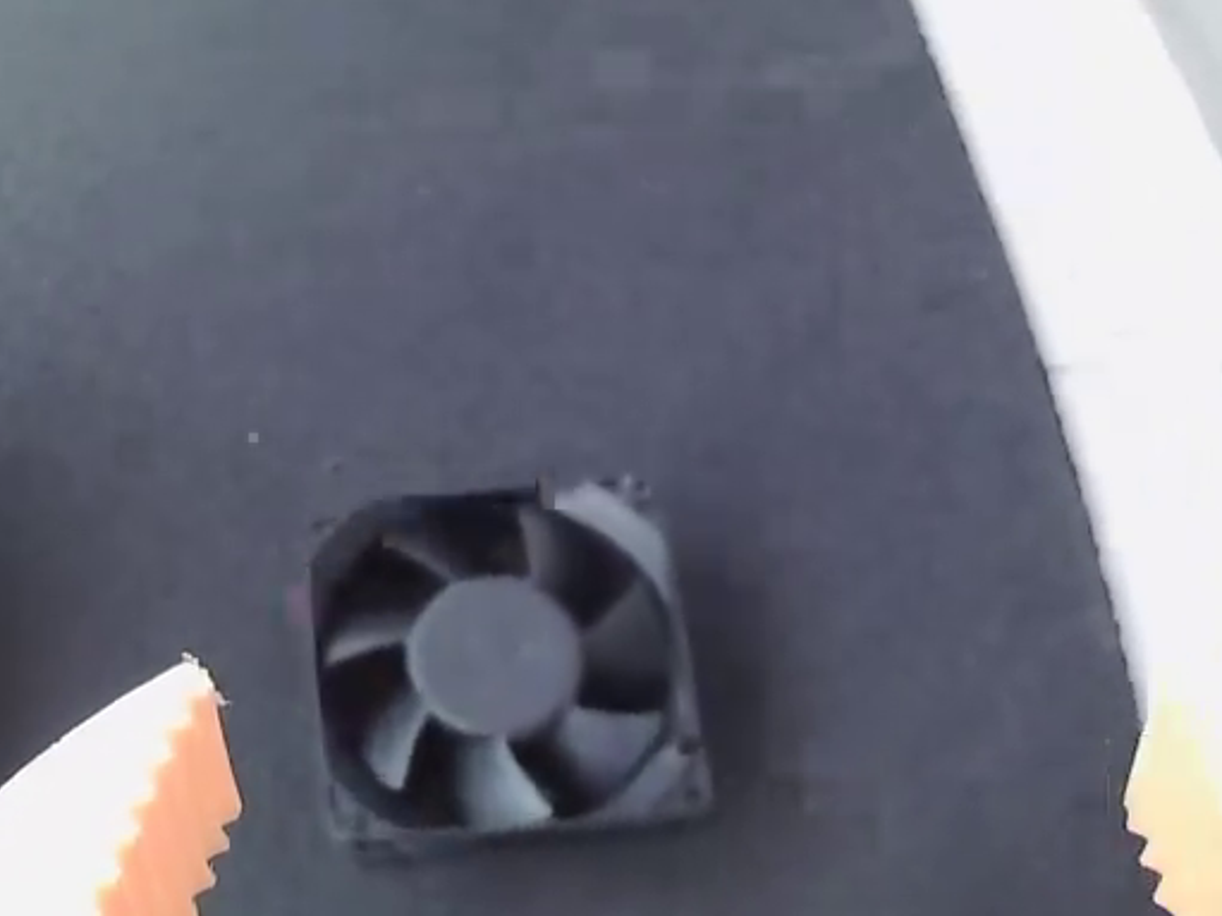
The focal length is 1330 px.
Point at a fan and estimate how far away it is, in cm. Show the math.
Position in the image: (505, 663)
Endpoints: (318, 680), (684, 645)
Size in pixels = sqrt((684 - 318)^2 + (680 - 645)^2) = 368 px
Physical size: about 9.1 cm
Distance = focal length * physical size / size in pixels = 1330 * 9.1 / 368 = 32.9 cm
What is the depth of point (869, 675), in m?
0.36
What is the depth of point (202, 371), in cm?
37.4
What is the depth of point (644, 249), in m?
0.42
